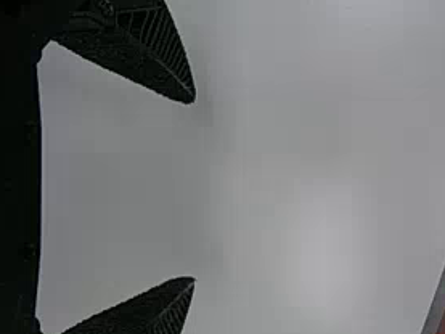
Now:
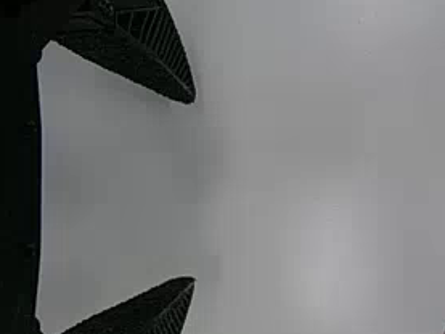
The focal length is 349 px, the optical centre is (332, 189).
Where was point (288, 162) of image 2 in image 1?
[272, 166]
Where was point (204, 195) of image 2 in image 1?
[194, 196]
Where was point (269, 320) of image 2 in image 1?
[256, 313]
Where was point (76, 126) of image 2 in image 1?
[72, 133]
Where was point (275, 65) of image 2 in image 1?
[259, 75]
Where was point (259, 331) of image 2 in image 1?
[247, 323]
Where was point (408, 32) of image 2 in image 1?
[384, 45]
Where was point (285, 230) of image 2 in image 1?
[270, 229]
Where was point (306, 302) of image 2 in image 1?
[291, 296]
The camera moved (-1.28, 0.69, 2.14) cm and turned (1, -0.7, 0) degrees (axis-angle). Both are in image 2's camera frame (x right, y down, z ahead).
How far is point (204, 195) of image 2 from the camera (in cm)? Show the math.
In image 1: (194, 196)
Lens distortion: small
Without the rotation = (194, 196) rotated by (-1, 0.7, 0) degrees = (199, 202)
Shift in y = 202 − 195 = 7 px, too small to triangulate
Depth ≈ 28.7 cm
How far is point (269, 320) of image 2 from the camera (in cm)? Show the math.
In image 1: (256, 313)
Lens distortion: small
Without the rotation = (256, 313) rotated by (-1, 0.7, 0) degrees = (260, 320)
Shift in x = 260 − 269 = -9 px, too small to triangulate
Depth ≈ 35.3 cm
